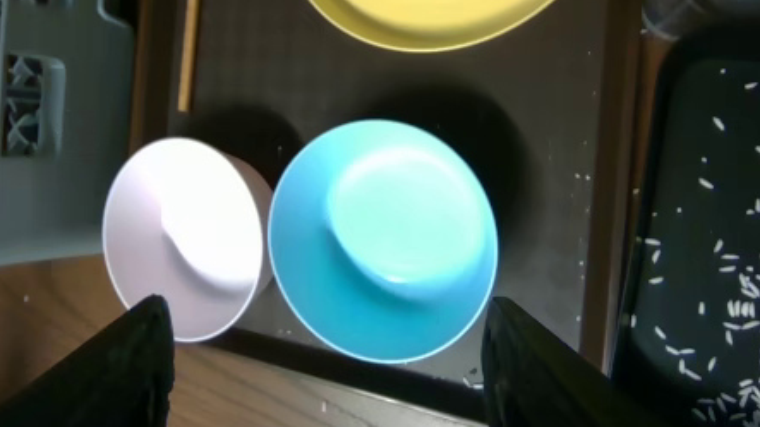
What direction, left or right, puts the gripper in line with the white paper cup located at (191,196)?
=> left
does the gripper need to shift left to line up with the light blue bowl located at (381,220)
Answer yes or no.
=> no
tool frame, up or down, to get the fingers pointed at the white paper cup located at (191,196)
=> down
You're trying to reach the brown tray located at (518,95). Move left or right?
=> right
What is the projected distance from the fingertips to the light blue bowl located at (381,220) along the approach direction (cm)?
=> 20.0 centimetres
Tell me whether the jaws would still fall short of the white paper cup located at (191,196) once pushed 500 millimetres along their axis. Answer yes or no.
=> no
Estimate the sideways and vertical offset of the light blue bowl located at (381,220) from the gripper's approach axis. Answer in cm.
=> 3.3 centimetres to the right; 10.2 centimetres down
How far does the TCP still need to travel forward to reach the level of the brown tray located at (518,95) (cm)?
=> 20.4 centimetres
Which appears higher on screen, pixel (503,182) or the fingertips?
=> pixel (503,182)
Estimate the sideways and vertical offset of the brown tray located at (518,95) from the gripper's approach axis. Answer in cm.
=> 10.2 centimetres to the right; 2.8 centimetres down
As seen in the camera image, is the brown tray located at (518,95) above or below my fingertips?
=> above
